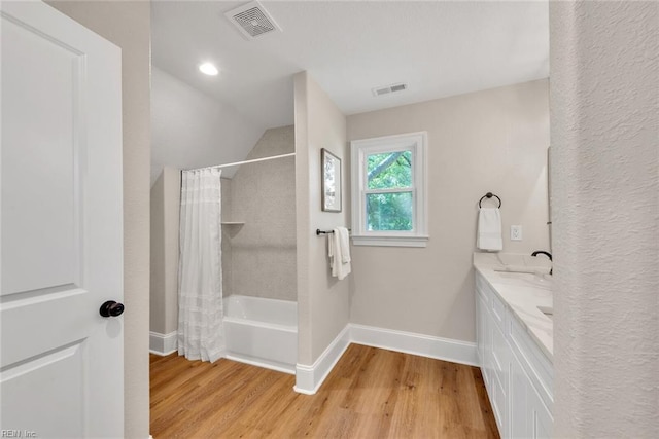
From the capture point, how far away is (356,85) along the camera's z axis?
7.36 ft

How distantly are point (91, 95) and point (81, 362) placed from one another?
99 centimetres

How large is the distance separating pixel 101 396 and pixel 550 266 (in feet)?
9.41

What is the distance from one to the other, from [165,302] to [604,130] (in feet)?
10.3

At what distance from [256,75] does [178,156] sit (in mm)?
1150

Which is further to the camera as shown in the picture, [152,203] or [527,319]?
[152,203]

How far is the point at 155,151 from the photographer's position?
233cm

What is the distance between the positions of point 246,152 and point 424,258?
2.36 m

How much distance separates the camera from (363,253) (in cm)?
277

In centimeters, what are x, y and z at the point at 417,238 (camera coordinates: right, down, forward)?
(86, 18, 255)

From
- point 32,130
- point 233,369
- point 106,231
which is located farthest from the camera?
point 233,369

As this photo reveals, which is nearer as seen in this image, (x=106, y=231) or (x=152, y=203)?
(x=106, y=231)

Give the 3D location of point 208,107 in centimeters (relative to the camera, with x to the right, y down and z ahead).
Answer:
(-112, -104, 241)

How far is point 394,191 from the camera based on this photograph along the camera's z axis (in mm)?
2691

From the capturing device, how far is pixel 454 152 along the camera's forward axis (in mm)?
2432

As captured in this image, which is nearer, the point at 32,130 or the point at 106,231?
the point at 32,130

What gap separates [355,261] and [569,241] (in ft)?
7.70

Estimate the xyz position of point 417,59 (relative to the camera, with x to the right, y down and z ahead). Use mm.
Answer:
(634, -1157, 1879)

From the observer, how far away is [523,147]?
222 cm

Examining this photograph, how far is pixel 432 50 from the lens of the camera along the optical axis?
5.87ft

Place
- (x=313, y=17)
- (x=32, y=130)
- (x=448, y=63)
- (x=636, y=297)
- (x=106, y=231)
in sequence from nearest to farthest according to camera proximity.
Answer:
(x=636, y=297) → (x=32, y=130) → (x=106, y=231) → (x=313, y=17) → (x=448, y=63)

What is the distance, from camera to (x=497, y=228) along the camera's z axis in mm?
2244

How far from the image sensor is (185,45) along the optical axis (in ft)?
5.53
